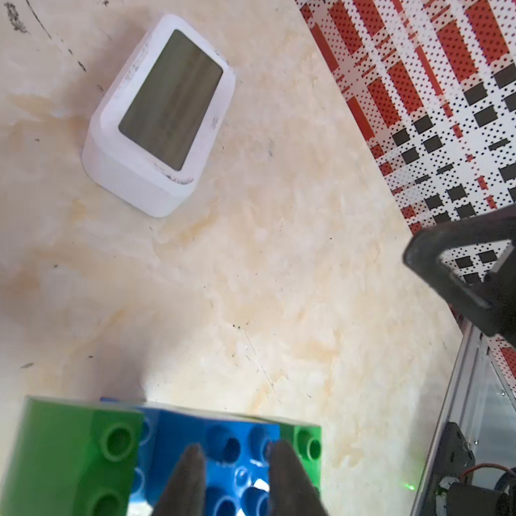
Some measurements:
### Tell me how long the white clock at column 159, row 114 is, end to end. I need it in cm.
Somewhere around 13.9 centimetres.

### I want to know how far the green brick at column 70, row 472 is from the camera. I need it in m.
That's 0.093 metres.

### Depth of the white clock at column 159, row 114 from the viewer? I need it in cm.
Maybe 22.9 centimetres.

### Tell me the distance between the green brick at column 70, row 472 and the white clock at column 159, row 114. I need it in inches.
I get 8.0 inches.

